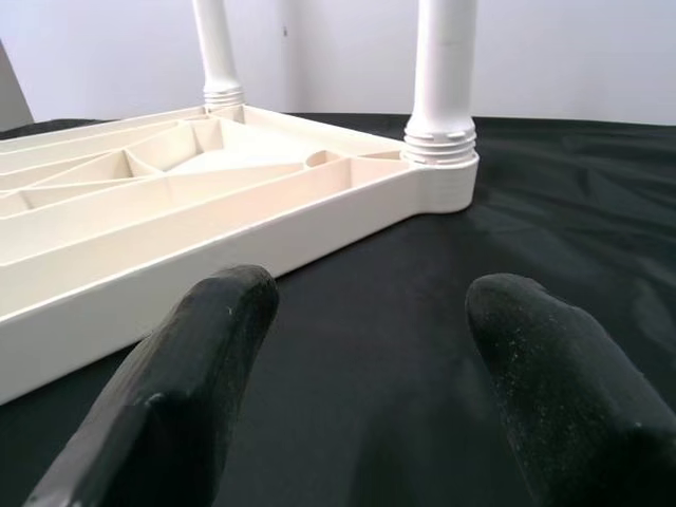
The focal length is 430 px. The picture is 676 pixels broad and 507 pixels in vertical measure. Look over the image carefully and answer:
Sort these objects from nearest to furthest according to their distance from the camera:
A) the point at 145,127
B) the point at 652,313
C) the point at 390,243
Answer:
the point at 652,313, the point at 390,243, the point at 145,127

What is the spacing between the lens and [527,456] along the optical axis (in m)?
0.073

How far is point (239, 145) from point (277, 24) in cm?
26.4

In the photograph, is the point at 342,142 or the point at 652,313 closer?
the point at 652,313

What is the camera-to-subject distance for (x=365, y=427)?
0.150 metres

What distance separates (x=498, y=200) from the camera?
30.5 centimetres

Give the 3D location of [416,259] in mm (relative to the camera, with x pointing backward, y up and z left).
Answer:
(-243, -7, -45)

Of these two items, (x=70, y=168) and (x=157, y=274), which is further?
(x=70, y=168)

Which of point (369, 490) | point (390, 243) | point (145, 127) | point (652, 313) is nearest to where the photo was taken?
point (369, 490)

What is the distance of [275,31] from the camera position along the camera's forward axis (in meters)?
0.606

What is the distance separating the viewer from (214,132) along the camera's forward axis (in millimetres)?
454

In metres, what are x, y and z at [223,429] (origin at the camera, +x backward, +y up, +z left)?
(-0.066, -0.028, 0.018)

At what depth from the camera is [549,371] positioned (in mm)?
68

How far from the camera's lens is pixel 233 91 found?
0.522 metres

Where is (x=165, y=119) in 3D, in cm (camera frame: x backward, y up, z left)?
(-45.5, 13.7, 18.4)

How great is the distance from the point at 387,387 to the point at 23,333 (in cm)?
13.9

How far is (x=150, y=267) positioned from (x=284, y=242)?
69 mm

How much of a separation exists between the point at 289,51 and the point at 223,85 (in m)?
0.152

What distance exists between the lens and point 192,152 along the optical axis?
435mm

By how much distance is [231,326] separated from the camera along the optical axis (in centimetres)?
7.0

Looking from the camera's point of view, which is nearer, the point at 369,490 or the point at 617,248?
the point at 369,490

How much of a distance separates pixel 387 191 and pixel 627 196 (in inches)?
6.90

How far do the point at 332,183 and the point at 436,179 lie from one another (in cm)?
7.0
